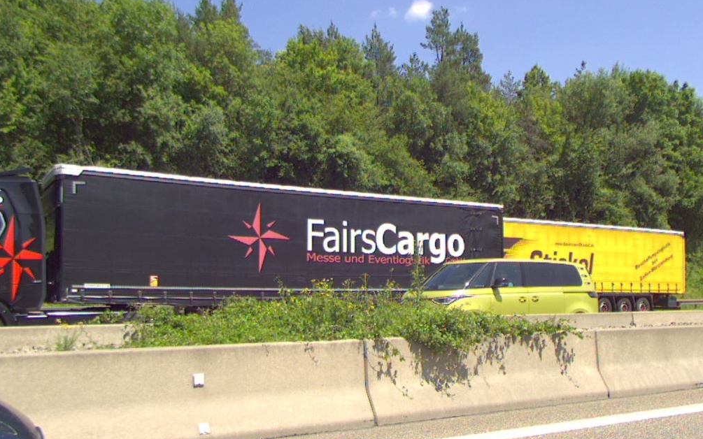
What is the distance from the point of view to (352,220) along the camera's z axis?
19.8m

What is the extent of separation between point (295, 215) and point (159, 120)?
1854 centimetres

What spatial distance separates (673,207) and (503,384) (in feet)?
204

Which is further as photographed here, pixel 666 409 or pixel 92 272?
pixel 92 272

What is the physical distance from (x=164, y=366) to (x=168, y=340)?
128 centimetres

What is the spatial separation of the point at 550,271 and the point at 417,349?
27.9 feet

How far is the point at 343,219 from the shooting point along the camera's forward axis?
64.7 ft

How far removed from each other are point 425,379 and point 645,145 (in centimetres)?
5269

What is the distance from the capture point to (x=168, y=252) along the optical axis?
16890 millimetres

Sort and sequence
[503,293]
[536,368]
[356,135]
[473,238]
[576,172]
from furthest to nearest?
[576,172]
[356,135]
[473,238]
[503,293]
[536,368]

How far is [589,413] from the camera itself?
24.0 feet

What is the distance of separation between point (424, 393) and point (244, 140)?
101 ft

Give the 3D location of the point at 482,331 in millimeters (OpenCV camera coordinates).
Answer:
(1484, 1221, 7734)

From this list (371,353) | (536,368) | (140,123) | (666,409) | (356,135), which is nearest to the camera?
(371,353)

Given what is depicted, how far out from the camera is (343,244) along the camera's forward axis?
19.6 meters

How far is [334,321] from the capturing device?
7983mm

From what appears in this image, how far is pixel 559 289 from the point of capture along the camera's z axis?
14583mm

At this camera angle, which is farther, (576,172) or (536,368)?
(576,172)

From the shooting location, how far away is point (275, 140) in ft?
125

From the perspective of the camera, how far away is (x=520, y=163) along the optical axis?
157 feet

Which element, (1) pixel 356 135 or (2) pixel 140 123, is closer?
(2) pixel 140 123

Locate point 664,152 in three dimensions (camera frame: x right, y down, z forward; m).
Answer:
(25.98, -5.35, 57.84)

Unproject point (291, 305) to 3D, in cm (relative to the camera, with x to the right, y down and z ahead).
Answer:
(-76, 104, 861)
